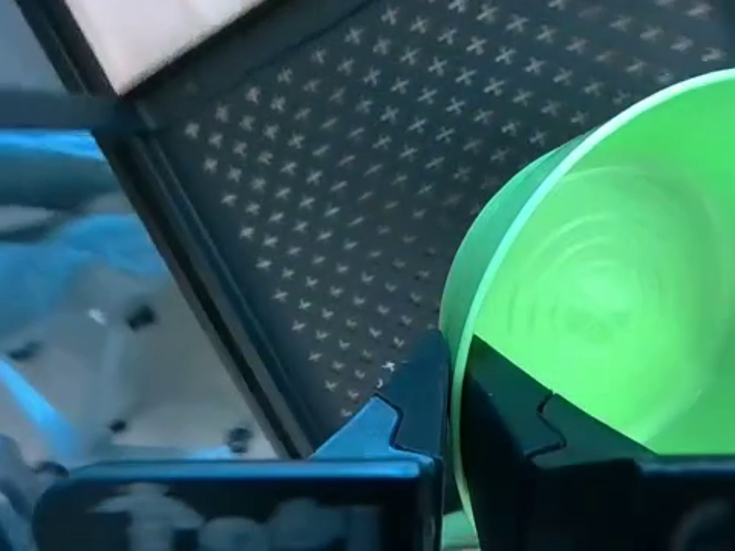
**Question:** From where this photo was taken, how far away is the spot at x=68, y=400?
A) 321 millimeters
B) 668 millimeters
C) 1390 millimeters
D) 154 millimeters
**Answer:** C) 1390 millimeters

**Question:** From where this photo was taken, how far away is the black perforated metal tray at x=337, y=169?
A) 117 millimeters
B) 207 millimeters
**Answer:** B) 207 millimeters

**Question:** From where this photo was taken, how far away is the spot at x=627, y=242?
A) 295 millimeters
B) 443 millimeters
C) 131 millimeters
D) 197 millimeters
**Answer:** C) 131 millimeters

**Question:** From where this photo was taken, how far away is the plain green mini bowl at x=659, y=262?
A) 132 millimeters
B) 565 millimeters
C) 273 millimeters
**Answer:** A) 132 millimeters

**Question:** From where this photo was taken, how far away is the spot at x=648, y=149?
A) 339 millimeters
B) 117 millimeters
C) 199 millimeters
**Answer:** B) 117 millimeters

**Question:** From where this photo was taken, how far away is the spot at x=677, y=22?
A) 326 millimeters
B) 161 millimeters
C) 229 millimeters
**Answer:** B) 161 millimeters

